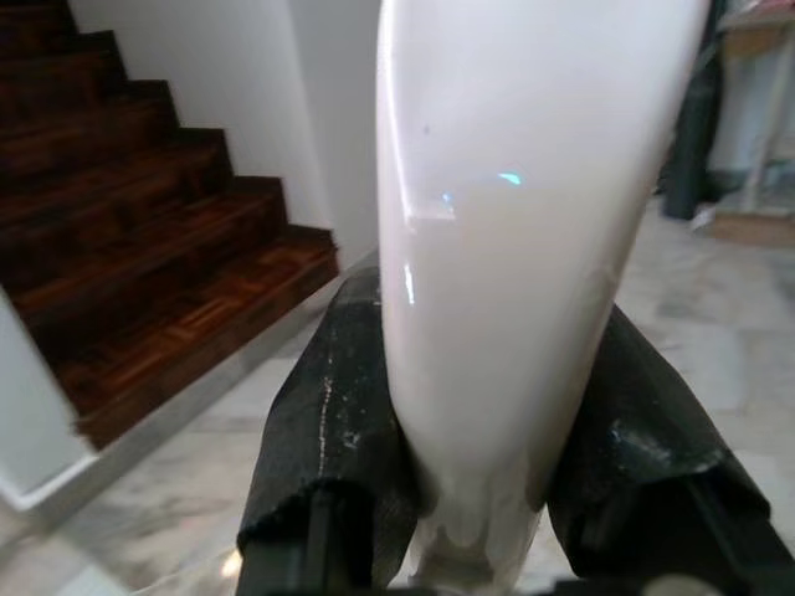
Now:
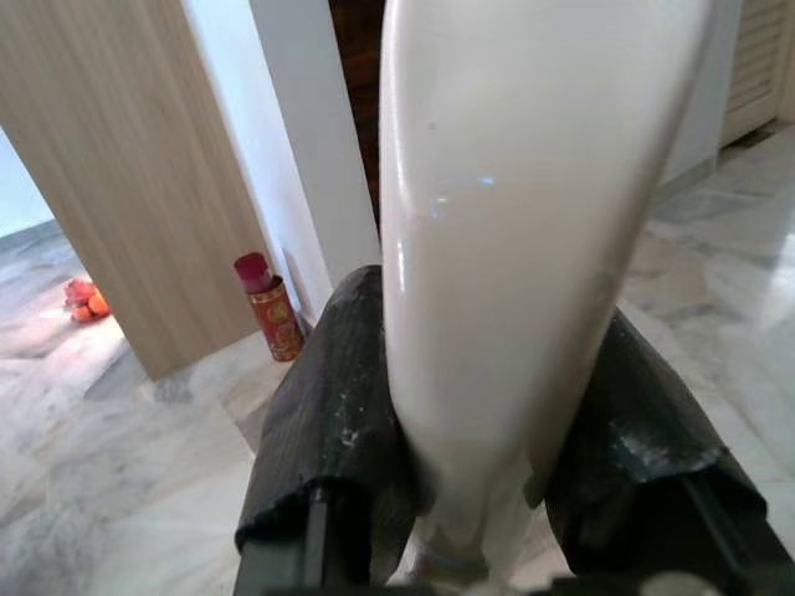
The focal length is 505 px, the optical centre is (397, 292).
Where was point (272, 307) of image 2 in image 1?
out of view
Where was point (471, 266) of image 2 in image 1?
moved
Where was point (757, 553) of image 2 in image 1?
on the gripper
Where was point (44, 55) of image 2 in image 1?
out of view
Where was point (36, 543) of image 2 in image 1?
out of view
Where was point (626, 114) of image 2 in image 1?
moved
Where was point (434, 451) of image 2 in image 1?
moved
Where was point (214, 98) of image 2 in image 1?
out of view
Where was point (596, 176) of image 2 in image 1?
moved
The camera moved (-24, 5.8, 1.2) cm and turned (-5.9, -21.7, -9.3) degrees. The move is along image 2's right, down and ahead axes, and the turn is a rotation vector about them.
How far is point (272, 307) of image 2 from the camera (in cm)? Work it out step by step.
In image 1: out of view, so can't triangulate
Depth: about 130.0 cm
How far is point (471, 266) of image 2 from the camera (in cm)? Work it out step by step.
In image 1: it moved, so can't triangulate
Depth: about 7.4 cm
